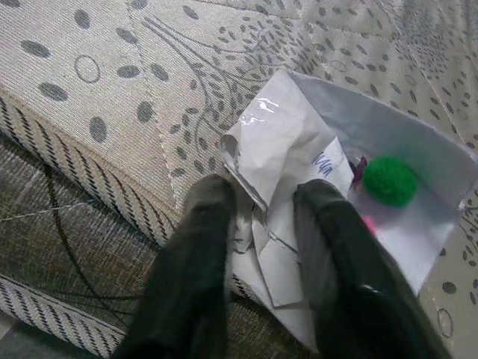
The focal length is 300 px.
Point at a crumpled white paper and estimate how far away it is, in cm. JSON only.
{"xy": [299, 173], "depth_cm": 11.4}
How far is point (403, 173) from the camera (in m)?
0.104
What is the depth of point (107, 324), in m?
0.101
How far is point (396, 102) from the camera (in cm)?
17.7
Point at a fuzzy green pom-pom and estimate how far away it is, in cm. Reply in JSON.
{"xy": [390, 181], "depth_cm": 10.4}
